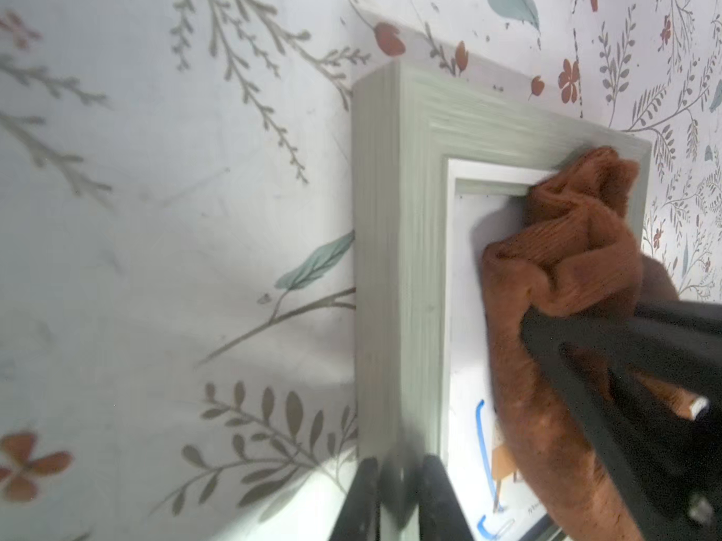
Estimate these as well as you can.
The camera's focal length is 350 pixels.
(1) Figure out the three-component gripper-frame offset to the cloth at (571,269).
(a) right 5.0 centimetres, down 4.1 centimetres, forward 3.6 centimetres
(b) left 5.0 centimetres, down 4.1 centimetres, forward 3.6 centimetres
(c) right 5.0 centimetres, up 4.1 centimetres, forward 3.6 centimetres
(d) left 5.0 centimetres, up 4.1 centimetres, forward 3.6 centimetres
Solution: (c) right 5.0 centimetres, up 4.1 centimetres, forward 3.6 centimetres
